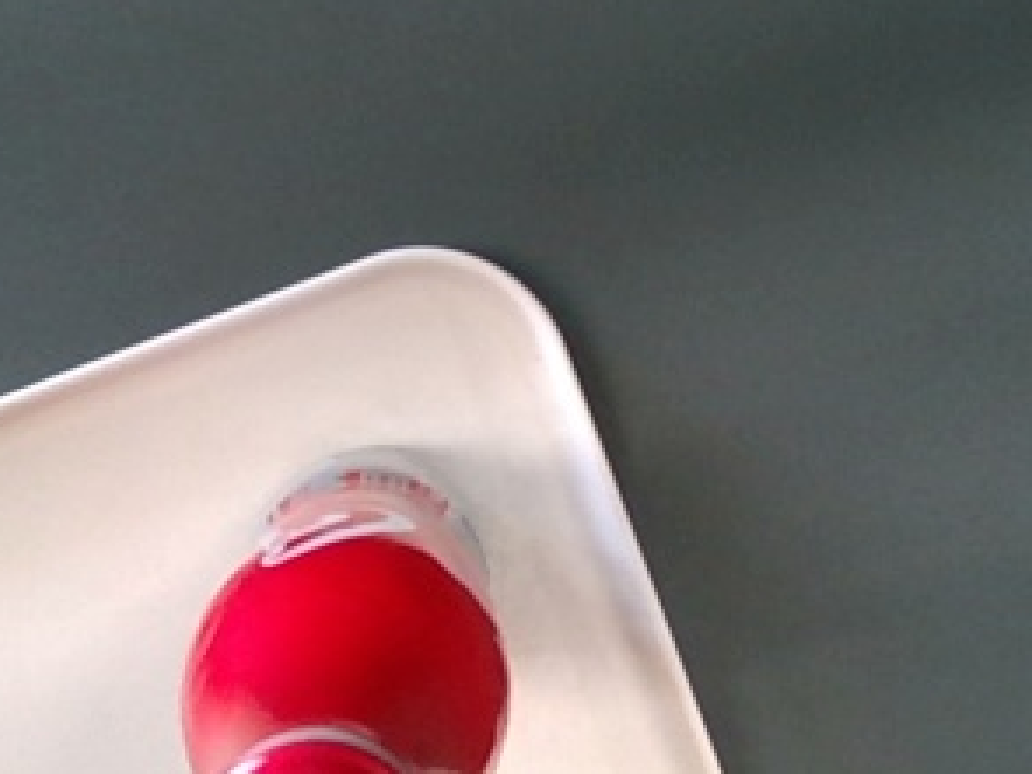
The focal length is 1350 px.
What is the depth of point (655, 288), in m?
0.310
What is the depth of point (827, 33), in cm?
30.7
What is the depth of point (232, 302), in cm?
31.3
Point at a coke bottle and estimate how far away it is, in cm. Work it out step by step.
Pixel: (348, 667)
Endpoints: (190, 749), (495, 749)
Apparent size = 495 - 190 = 305 px
Actual size ≈ 4.0 cm
Depth = focal length · actual size / apparent size = 1350 · 4.0 / 305 = 17.7 cm
